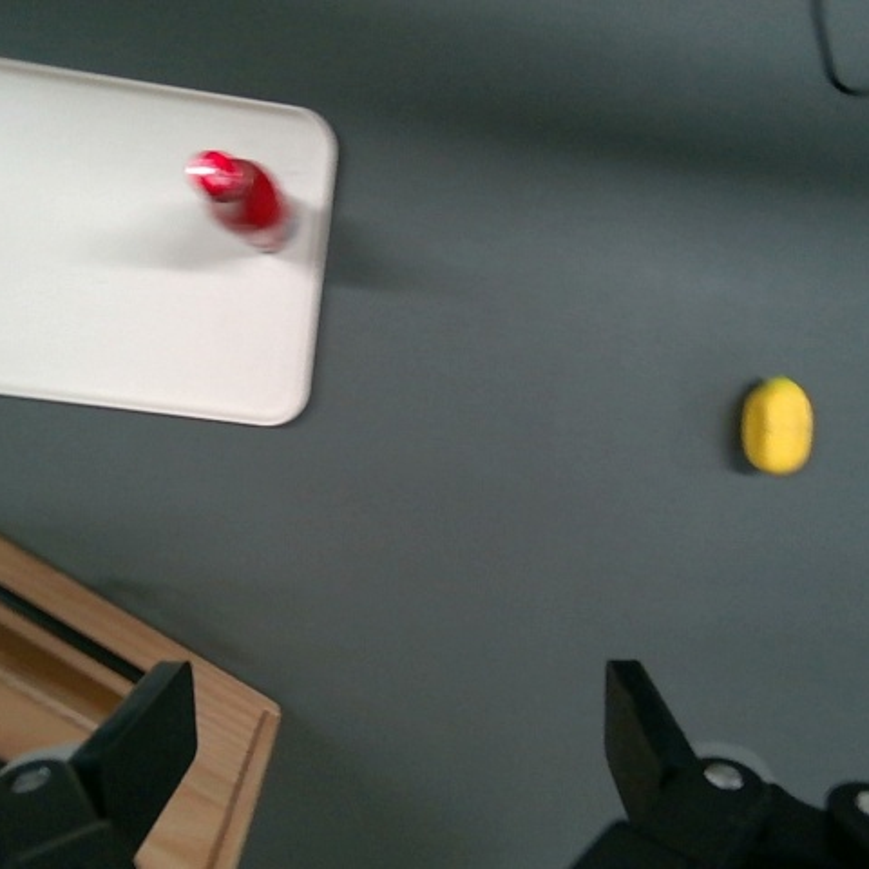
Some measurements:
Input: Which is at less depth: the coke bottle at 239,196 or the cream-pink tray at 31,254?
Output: The coke bottle
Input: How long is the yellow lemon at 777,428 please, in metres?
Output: 0.086 m
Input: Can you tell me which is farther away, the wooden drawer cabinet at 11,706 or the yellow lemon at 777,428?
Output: The yellow lemon
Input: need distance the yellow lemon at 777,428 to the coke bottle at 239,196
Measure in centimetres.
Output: 47.2 cm
